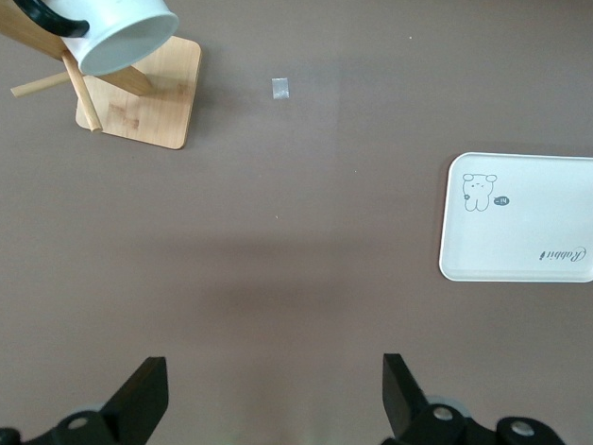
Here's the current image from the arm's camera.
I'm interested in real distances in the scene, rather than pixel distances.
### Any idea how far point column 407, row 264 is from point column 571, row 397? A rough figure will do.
44 centimeters

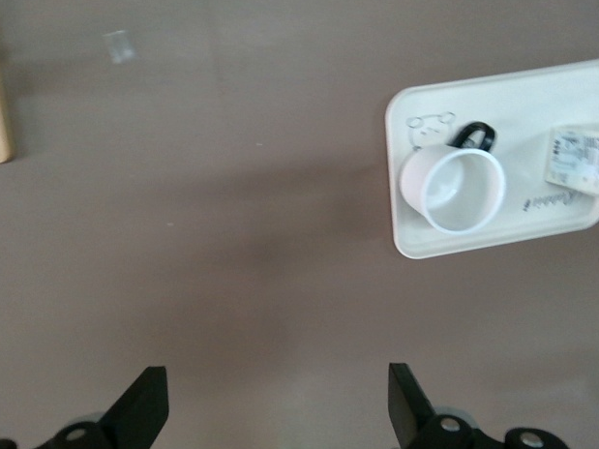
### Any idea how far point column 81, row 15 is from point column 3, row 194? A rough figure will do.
22 centimeters

